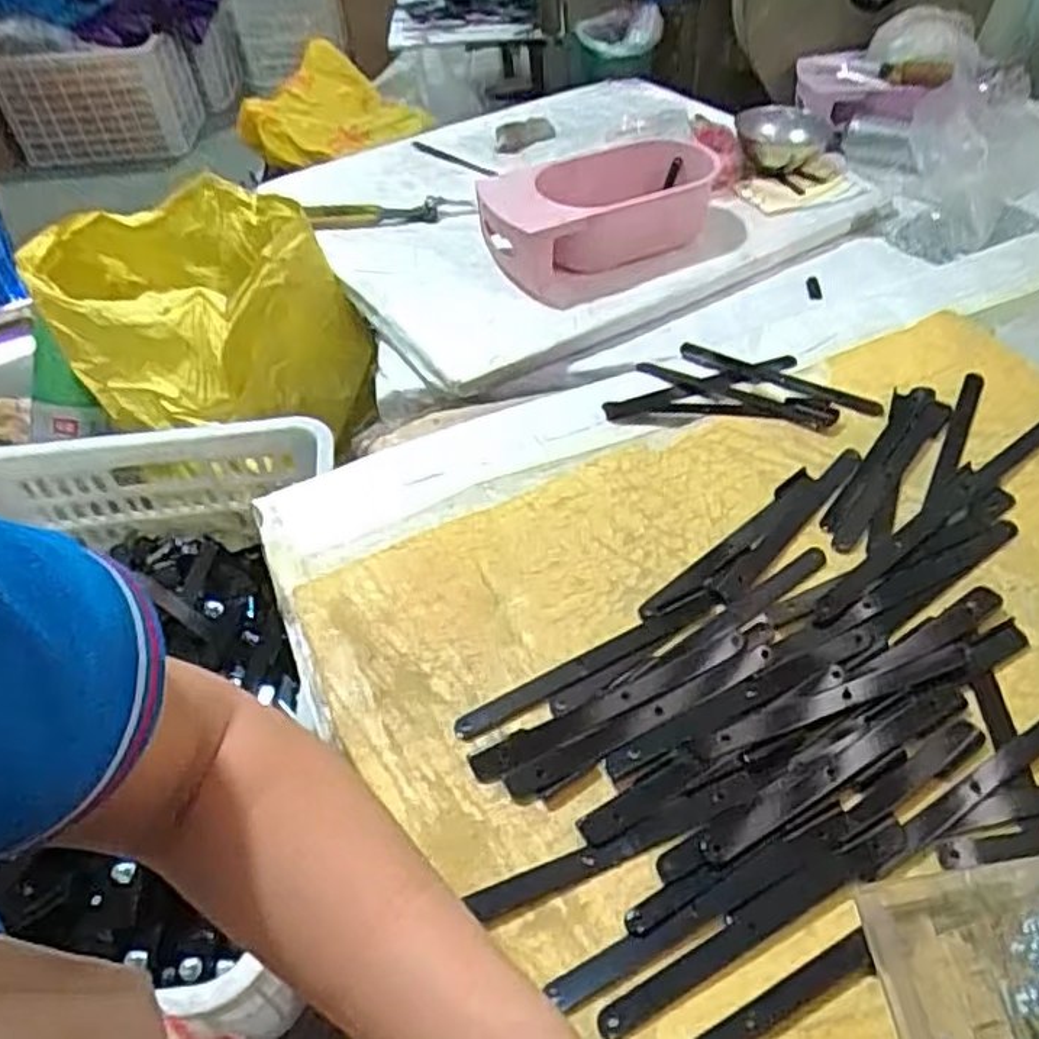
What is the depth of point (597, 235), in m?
0.990
